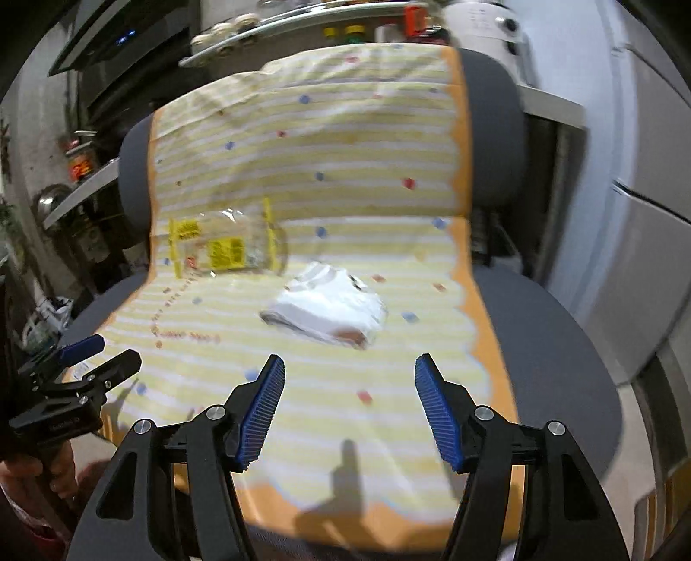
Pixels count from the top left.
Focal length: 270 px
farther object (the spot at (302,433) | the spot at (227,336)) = spot at (227,336)
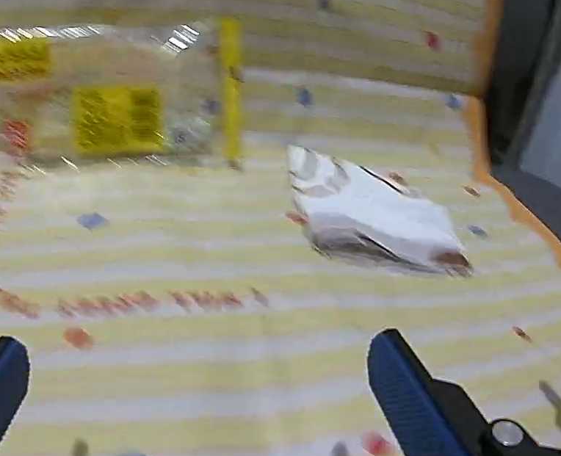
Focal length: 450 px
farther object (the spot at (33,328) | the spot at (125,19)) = spot at (125,19)
